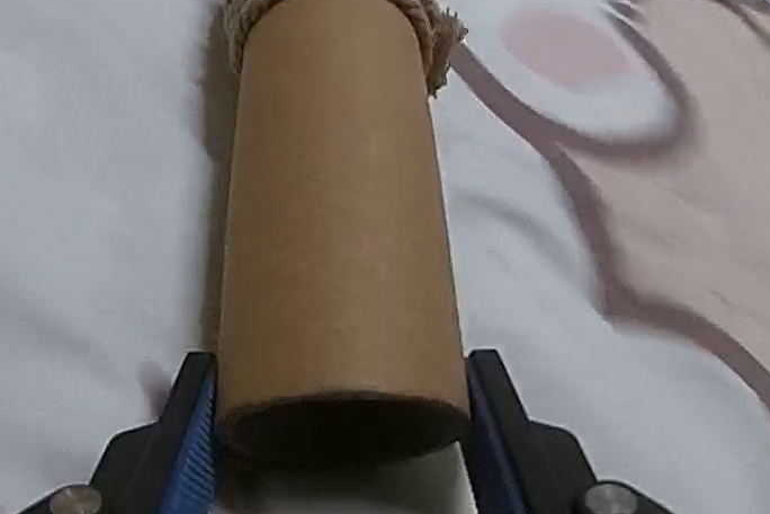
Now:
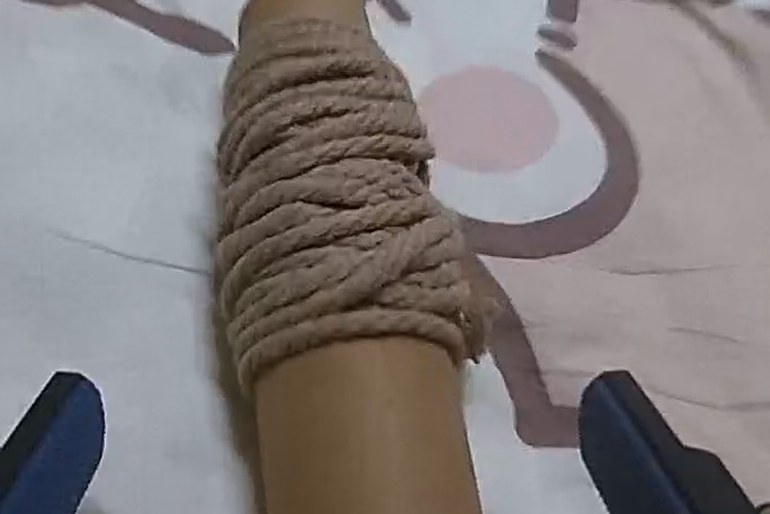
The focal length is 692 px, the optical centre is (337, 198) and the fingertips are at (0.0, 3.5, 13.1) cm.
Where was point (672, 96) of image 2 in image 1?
[726, 74]
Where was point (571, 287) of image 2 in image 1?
[638, 194]
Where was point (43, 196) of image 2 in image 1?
[131, 31]
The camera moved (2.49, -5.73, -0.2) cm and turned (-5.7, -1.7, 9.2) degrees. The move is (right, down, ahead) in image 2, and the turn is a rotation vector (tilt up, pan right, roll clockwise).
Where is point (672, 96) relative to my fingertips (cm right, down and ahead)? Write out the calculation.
Same point in image 1: (726, 74)
Lens distortion: too large to triangulate
Depth ~ 22.1 cm
Right of the camera ~ 11.8 cm
Down from the camera ~ -3.6 cm
From the fingertips = (right, down, depth) - fingertips = (11.8, -3.6, 22.1) - (0.0, 3.5, 13.1) = (11.8, -7.1, 9.0) cm
Between the fingers? no
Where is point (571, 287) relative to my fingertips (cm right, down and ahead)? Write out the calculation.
Same point in image 1: (638, 194)
Lens distortion: large, but it has little effect on this depth
Without the rotation = (638, 194) rotated by (5.7, 1.7, -9.2) degrees = (655, 74)
Disparity in y = 74 - 287 = -213 px
Pixels from centre = 74 - 198 = -124 px
Depth = (focal length * move down - pixels from centre * move ahead) / disparity = (692 * (-5.73) - (-124) * (-0.2)) / (-213) = (-3965.16 - 24.8) / (-213) = -3989.96 / (-213) = 18.7 cm
Right of the camera ~ 6.6 cm
Down from the camera ~ 2.5 cm
From the fingertips = (right, down, depth) - fingertips = (6.6, 2.5, 18.7) - (0.0, 3.5, 13.1) = (6.6, -1.0, 5.6) cm
Between the fingers? no
